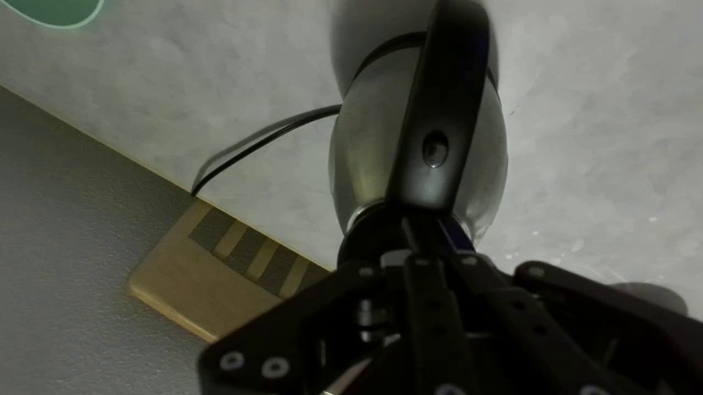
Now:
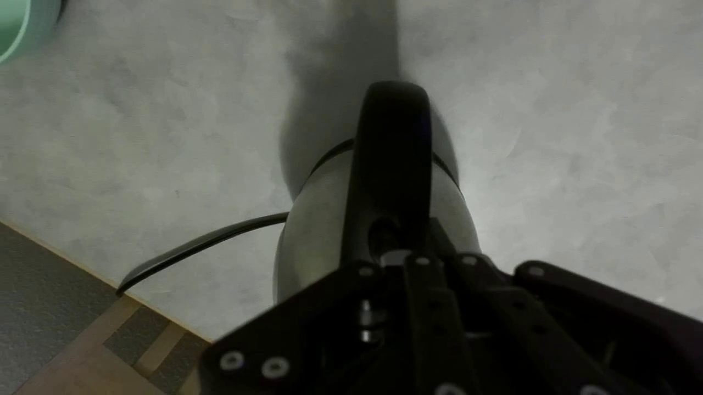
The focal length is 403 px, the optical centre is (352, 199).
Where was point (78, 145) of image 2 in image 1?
[151, 78]
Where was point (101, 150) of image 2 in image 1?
[170, 82]
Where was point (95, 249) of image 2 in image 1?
[173, 162]
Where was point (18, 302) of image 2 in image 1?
[118, 201]
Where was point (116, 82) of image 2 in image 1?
[178, 23]
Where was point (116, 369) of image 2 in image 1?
[200, 254]
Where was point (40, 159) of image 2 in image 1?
[122, 89]
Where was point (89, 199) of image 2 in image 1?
[164, 123]
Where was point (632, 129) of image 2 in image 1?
[649, 71]
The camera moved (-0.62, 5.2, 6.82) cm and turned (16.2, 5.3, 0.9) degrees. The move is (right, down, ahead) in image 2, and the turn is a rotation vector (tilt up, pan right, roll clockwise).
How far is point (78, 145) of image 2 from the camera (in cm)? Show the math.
Match in image 1: (151, 78)
Lens distortion: small
Corrected for the turn = (151, 78) rotated by (-16.2, -5.3, -0.9) degrees = (111, 196)
Parallax in y = 196 - 145 = 51 px
Pixels from centre = 196 - 199 = -3 px
Depth = (focal length * move down - pixels from centre * move ahead) / parallax = (403 * 5.2 - (-3) * 6.82) / 51 = (2095.6 - (-20.46)) / 51 = 2116.06 / 51 = 41.5 cm
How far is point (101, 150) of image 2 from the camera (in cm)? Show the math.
Match in image 1: (170, 82)
Lens distortion: small
Corrected for the turn = (170, 82) rotated by (-16.2, -5.3, -0.9) degrees = (130, 200)
Parallax in y = 200 - 150 = 50 px
Pixels from centre = 200 - 199 = 1 px
Depth = (focal length * move down - pixels from centre * move ahead) / parallax = (403 * 5.2 - 1 * 6.82) / 50 = (2095.6 - 6.82) / 50 = 2088.78 / 50 = 41.8 cm
